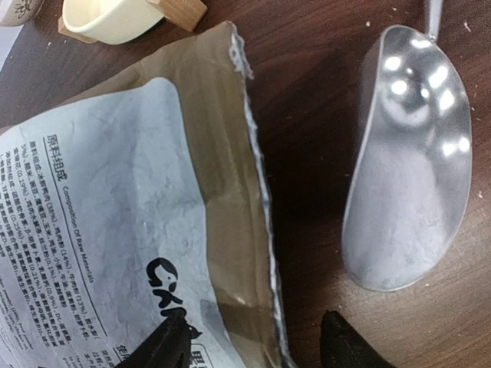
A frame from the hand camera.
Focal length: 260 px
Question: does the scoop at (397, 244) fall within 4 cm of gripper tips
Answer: no

